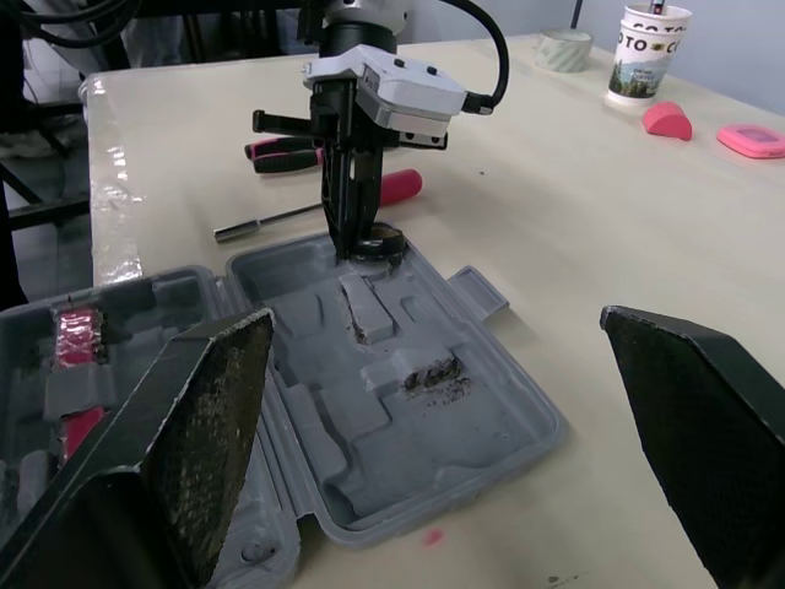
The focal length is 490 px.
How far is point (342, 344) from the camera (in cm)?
27.3
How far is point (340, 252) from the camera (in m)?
0.313
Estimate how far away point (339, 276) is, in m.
0.317
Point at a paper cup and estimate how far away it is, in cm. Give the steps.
Location: (644, 55)
Edges: (614, 60), (666, 70)
Size in the image = √((666 − 614)² + (70 − 60)²) = 53 px
Real size ≈ 5.7 cm
Distance = focal length × real size ÷ size in the image = 490 × 5.7 ÷ 53 = 52.7 cm
